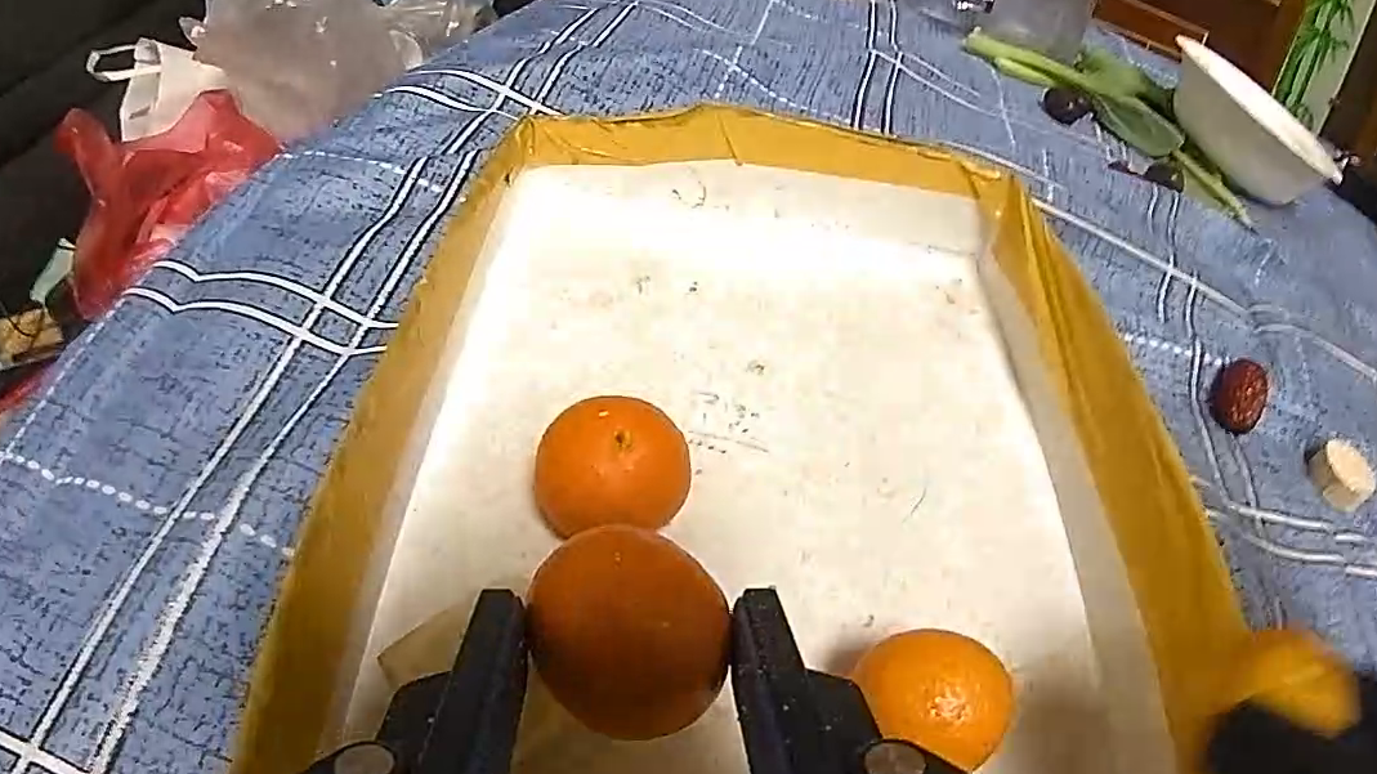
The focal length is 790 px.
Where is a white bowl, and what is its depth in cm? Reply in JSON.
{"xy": [1229, 116], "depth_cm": 35.6}
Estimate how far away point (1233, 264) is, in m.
0.317
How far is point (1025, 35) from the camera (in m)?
0.447
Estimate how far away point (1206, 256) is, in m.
0.313
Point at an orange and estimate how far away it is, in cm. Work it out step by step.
Location: (621, 616)
Edge pixels: (550, 555), (704, 709)
Size in pixels = √((704 - 550)² + (709 - 555)²) = 218 px
True size ≈ 3.3 cm
Distance = focal length · true size / size in pixels = 790 · 3.3 / 218 = 12.0 cm
